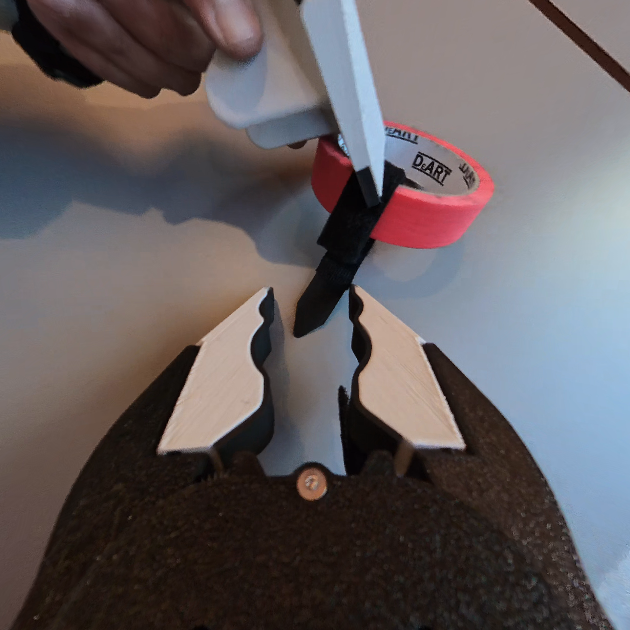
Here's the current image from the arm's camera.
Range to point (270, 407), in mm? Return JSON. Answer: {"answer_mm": 74}
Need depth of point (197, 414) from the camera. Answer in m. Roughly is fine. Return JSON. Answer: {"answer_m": 0.07}
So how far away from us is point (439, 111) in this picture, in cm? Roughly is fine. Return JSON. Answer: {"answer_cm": 21}
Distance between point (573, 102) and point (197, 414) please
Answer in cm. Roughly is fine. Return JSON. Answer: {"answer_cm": 36}
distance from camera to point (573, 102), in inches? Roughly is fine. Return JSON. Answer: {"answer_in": 9}
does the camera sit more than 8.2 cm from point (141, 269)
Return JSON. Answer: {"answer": true}
